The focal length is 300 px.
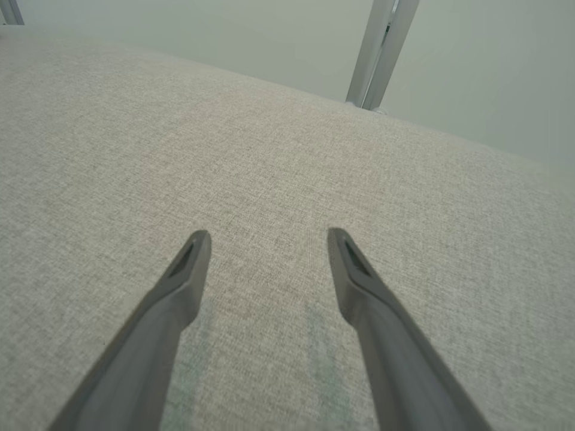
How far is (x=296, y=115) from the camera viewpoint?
257 millimetres

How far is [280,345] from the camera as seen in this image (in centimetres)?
11.7

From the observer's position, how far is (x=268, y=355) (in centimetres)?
11.3

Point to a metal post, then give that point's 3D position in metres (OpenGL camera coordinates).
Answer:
(381, 54), at (0.165, 0.285, -0.535)

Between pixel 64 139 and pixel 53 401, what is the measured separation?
0.161 metres

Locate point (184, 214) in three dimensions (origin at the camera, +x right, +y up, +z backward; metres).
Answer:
(-0.055, 0.001, -0.153)

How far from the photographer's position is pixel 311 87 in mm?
600

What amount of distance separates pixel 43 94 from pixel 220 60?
46.6cm

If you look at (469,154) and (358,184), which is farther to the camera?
(469,154)

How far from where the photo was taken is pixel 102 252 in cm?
12.9

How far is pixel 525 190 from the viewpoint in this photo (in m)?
0.232

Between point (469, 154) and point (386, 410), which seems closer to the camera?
point (386, 410)

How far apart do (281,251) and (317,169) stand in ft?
0.248

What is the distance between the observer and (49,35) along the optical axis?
1.090 feet

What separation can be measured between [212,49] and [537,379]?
2.275 ft

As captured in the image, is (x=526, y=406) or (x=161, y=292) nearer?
(x=161, y=292)

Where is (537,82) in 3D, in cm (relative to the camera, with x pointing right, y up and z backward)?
(40.2, 21.5, -49.7)

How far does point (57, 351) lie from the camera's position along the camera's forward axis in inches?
3.93
